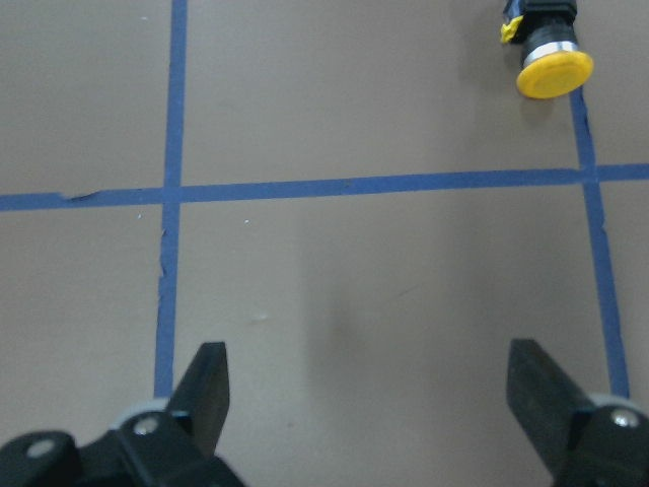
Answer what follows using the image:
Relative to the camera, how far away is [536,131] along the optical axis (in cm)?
27.8

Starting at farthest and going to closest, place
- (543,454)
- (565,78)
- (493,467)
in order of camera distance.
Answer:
1. (565,78)
2. (493,467)
3. (543,454)

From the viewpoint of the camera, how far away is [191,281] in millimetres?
259

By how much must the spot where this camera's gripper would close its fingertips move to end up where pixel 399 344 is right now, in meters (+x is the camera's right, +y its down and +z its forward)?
(0.024, 0.016, 0.092)

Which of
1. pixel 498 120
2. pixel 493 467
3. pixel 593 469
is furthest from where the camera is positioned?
pixel 498 120

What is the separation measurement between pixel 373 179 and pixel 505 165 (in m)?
0.077

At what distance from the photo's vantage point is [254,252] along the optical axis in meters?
0.263

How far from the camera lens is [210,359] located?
13.4cm

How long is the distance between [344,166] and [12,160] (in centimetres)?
19.3

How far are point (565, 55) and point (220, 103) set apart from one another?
0.634 ft

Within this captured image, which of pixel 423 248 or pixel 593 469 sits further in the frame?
pixel 423 248

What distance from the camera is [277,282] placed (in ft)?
0.849

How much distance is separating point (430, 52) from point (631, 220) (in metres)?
0.152

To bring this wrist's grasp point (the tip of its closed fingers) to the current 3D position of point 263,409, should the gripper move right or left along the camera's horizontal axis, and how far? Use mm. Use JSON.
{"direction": "left", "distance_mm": 47}

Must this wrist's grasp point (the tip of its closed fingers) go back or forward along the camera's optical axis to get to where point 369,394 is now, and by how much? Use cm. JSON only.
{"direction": "forward", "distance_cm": 8.7}

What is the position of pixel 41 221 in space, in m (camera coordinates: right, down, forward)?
(-0.165, -0.011, 0.267)

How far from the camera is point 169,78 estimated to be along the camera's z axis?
0.286 metres

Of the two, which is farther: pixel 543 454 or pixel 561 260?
pixel 561 260

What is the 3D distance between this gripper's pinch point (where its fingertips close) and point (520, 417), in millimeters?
50

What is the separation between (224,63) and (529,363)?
0.801 ft

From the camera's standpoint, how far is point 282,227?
26.5 cm

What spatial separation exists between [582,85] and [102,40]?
0.294 meters

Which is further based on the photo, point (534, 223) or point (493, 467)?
point (534, 223)

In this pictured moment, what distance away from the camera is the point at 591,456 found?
8.6cm

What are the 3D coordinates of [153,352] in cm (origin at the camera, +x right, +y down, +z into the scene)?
(-9.5, 5.9, 25.1)

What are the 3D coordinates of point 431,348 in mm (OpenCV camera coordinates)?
(52, 56, 251)

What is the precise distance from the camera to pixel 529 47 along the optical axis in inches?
10.42
